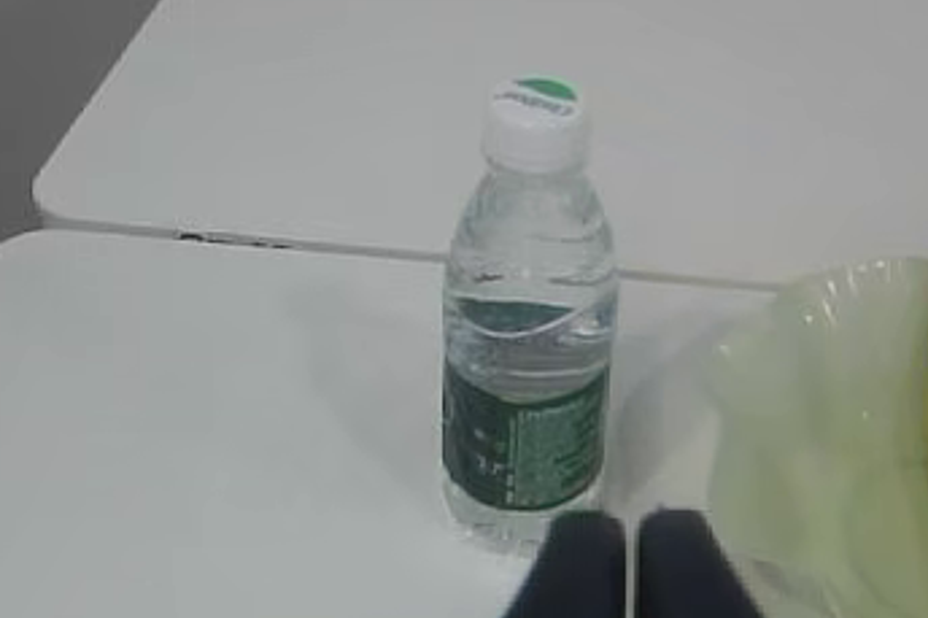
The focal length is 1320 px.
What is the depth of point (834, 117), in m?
0.75
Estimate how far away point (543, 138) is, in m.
0.38
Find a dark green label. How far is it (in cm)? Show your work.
Position in the image: (524, 438)
Endpoints: (443, 435), (602, 443)
Size in the image = √((602 − 443)² + (443 − 435)²) = 159 px
Physical size ≈ 5.4 cm
Distance = focal length × physical size / size in the image = 1320 × 5.4 / 159 = 44.8 cm
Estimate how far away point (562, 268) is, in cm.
40.9
